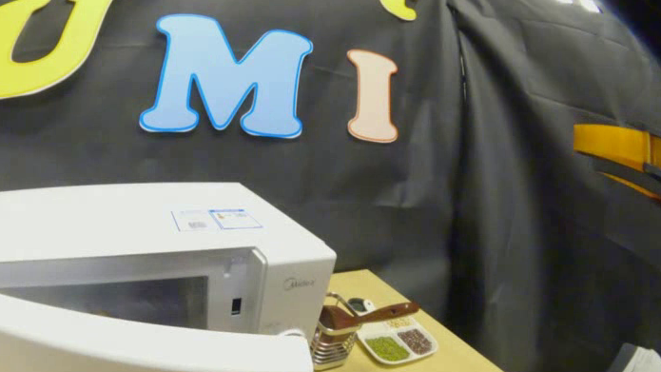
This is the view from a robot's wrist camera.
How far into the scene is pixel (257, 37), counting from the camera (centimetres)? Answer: 63.1
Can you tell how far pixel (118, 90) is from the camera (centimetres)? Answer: 47.3
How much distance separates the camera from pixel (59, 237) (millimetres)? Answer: 190
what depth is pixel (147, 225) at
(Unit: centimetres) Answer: 25.9
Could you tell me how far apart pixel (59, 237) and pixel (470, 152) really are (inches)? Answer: 41.9
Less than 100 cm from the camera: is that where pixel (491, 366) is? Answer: Yes
